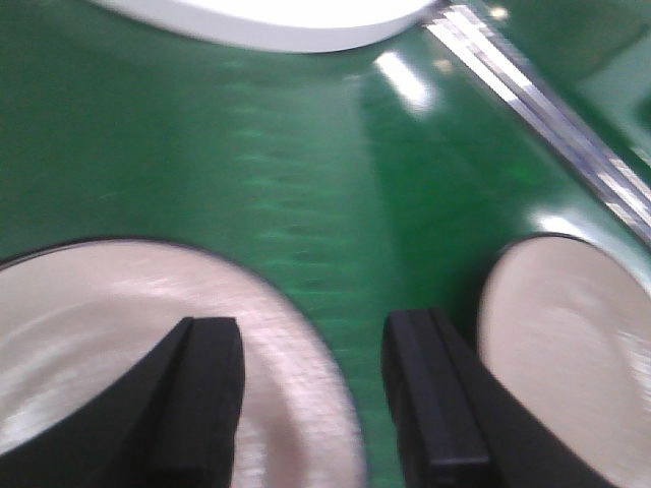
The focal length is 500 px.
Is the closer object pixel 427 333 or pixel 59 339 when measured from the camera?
pixel 427 333

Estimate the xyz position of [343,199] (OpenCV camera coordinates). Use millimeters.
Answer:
(22, -18, 391)

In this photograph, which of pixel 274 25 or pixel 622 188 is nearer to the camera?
pixel 274 25

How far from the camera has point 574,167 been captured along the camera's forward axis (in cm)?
55.0

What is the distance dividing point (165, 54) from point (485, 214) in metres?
0.30

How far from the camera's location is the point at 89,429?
0.07 metres

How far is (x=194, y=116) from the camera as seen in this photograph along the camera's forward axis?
0.36 m

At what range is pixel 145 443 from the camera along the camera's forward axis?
0.07 metres

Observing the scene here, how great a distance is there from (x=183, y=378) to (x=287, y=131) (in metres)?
0.32

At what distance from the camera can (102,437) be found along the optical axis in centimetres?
7.1

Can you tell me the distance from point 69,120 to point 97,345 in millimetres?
151

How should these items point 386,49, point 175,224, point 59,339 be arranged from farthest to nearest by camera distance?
1. point 386,49
2. point 175,224
3. point 59,339

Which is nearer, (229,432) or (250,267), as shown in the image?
(229,432)

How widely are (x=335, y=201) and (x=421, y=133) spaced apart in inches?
5.02

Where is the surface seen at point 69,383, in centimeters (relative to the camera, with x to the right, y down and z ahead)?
(-11.9, 7.8, 24.6)

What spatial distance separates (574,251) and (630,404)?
0.424 ft

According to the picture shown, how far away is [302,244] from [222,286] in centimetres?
9.2

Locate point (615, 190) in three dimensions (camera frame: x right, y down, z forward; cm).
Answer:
(33.6, -3.6, 56.8)

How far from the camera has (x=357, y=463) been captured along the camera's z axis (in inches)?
10.81

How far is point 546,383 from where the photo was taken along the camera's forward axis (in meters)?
0.38

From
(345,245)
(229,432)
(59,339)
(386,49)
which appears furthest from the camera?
(386,49)

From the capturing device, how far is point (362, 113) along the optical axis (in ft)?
1.43

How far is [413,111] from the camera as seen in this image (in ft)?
1.53
